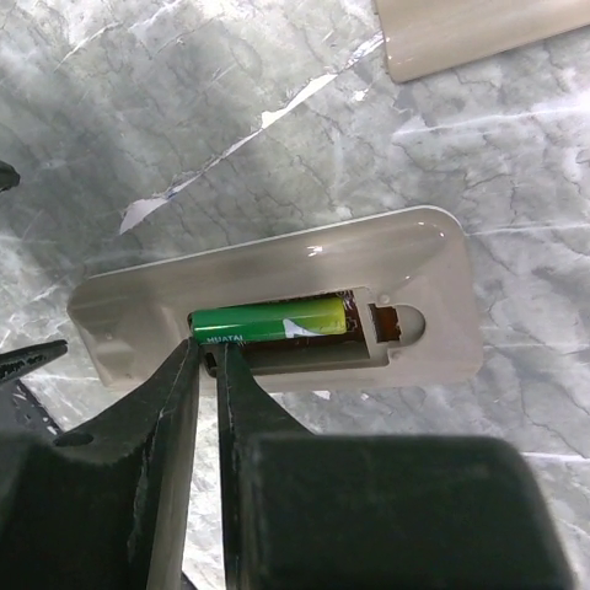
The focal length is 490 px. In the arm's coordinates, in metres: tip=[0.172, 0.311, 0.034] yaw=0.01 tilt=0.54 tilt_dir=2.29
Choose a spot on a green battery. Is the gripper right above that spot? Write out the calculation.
Green battery: at (261, 322)
Going straight down, the gripper lands at: (208, 352)
Gap right in the image ≈ 0.017 m
Gap up in the image ≈ 0.014 m
Image right, in the arm's axes = (cos(yaw), sin(yaw)) = (cos(0.01), sin(0.01)) = (1.000, 0.010)
Image up, in the arm's axes = (-sin(yaw), cos(yaw)) = (-0.010, 1.000)
Move = gap right · image right + gap up · image up = 0.017 · (1.000, 0.010) + 0.014 · (-0.010, 1.000) = (0.017, 0.014) m
Target = tip + move = (0.172, 0.311) + (0.017, 0.014) = (0.189, 0.325) m
Length of the move = √(0.017² + 0.014²) = 0.022 m
Lined up (within 0.02 m)? 0.022 ≥ 0.02, so no
